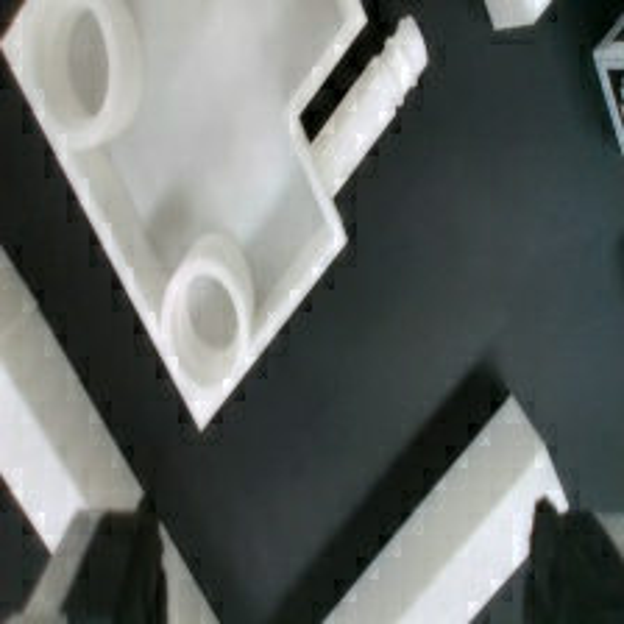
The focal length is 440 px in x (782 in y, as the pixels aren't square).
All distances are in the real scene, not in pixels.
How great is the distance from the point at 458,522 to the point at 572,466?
0.067 meters

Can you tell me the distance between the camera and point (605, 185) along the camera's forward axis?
0.191 meters

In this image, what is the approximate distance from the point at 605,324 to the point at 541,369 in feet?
0.100

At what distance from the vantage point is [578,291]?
19.9 cm

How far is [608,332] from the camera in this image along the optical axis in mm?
203

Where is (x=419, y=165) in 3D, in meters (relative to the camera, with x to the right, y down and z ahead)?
(0.044, -0.034, 0.187)

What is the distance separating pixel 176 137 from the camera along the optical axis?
0.180m

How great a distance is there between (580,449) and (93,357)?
22.7cm

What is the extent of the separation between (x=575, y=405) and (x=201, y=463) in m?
0.176

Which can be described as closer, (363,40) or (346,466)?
(363,40)

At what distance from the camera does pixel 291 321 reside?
0.196 m

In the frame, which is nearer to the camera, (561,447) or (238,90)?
(238,90)

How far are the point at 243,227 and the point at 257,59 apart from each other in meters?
0.039

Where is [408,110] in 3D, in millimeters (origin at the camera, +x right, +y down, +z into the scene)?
(38, -46, 183)

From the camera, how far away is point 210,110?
178 mm

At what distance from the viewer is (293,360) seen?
7.81 inches

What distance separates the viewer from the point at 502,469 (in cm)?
18.6

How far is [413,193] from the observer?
18.8 centimetres

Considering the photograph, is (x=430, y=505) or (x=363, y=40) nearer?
(x=363, y=40)

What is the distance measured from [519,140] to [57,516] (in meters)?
0.207

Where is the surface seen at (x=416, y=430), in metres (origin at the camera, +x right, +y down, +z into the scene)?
(0.047, 0.033, 0.206)
